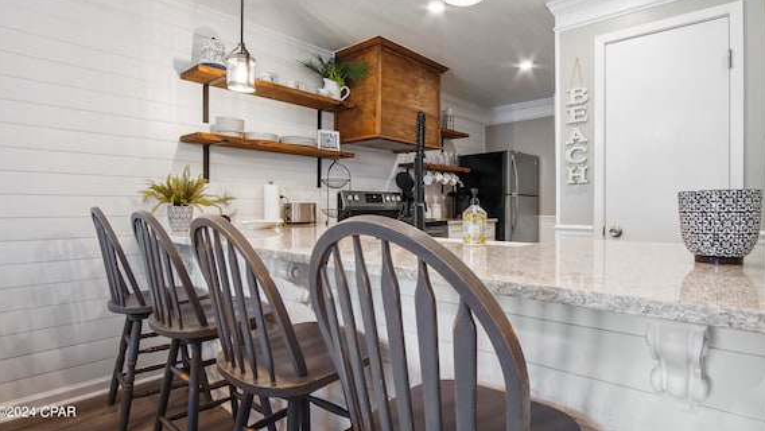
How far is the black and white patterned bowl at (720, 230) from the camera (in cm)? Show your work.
Edge pixels: (679, 225), (761, 225)
Real size ~ 17.6 cm
Apparent size = 761 - 679 = 82 px
Focal length ~ 410 px
Depth = focal length * real size / apparent size = 410 * 17.6 / 82 = 88.0 cm
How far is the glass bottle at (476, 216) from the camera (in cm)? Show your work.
Edge pixels: (474, 188), (474, 244)
Real size ~ 19.2 cm
Apparent size = 244 - 188 = 56 px
Depth = focal length * real size / apparent size = 410 * 19.2 / 56 = 140.6 cm
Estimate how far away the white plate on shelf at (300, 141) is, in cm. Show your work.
Edge pixels: (278, 138), (316, 142)
Real size ~ 28.2 cm
Apparent size = sqrt((316 - 278)**2 + (142 - 138)**2) = 38 px
Depth = focal length * real size / apparent size = 410 * 28.2 / 38 = 304.3 cm
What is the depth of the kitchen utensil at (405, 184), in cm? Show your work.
Edge pixels: (401, 171), (411, 201)
Real size ~ 16.5 cm
Apparent size = sqrt((411 - 401)**2 + (201 - 171)**2) = 32 px
Depth = focal length * real size / apparent size = 410 * 16.5 / 32 = 211.4 cm
